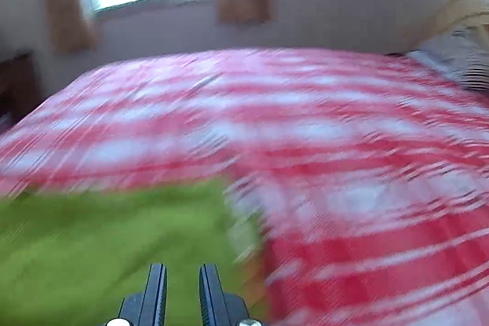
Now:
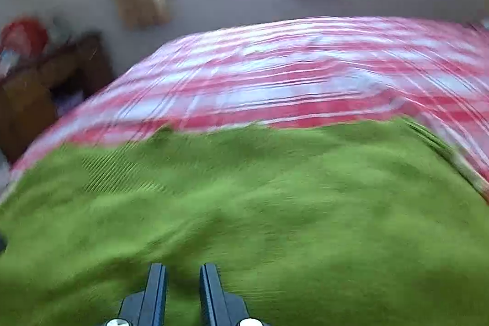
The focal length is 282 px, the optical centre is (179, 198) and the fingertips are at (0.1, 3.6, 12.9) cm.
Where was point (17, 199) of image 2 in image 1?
out of view
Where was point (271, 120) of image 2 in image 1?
[113, 180]
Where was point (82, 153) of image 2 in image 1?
out of view
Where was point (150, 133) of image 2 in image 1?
[23, 188]
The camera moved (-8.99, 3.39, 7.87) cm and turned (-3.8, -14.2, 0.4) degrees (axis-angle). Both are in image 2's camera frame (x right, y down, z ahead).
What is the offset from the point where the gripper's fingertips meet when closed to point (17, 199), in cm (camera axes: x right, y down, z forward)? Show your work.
Same point in image 1: out of view, so can't triangulate
Estimated depth ≈ 24.5 cm
Right of the camera ≈ -16.1 cm
Down from the camera ≈ 0.1 cm
Offset = (right, down, depth) - fingertips = (-16.1, 0.1, 24.5) - (0.1, 3.6, 12.9) = (-16.2, -3.5, 11.6) cm
Between the fingers? no
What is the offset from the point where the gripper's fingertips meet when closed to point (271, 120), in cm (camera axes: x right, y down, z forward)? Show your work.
Same point in image 1: (113, 180)
Lens distortion: too large to triangulate
Estimated depth ≈ 26.5 cm
Right of the camera ≈ 9.2 cm
Down from the camera ≈ -7.9 cm
Offset = (right, down, depth) - fingertips = (9.2, -7.9, 26.5) - (0.1, 3.6, 12.9) = (9.1, -11.5, 13.6) cm
Between the fingers? no
